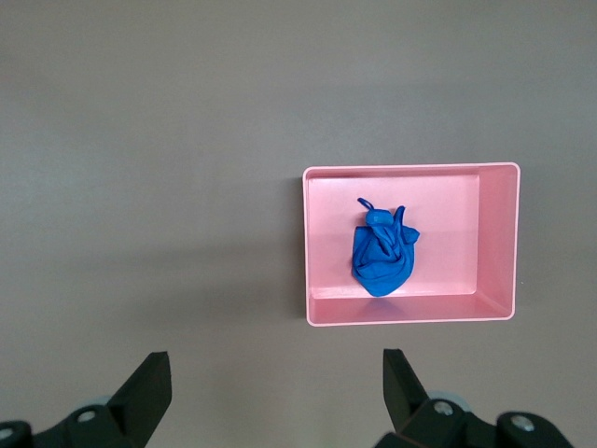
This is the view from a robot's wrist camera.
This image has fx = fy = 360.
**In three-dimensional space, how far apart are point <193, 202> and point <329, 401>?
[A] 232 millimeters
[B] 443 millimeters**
B

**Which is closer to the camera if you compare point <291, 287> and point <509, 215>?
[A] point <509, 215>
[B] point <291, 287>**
A

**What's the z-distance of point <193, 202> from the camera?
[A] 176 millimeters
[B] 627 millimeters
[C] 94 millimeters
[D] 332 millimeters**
B

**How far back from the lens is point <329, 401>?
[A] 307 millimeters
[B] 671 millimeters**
B

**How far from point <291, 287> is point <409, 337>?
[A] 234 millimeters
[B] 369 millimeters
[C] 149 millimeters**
A

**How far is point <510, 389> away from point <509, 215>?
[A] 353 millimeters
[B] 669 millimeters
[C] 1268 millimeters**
A

